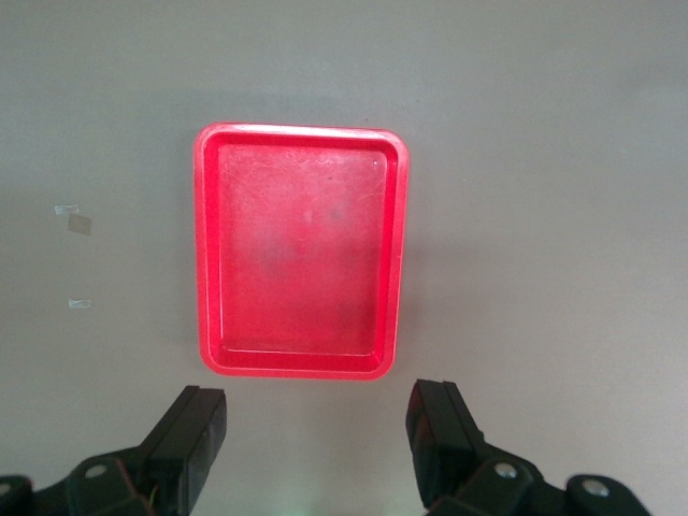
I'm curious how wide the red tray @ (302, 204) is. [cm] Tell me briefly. Close to 26.4 centimeters.
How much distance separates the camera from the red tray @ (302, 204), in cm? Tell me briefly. Roughly 55.0 centimeters from the viewpoint.
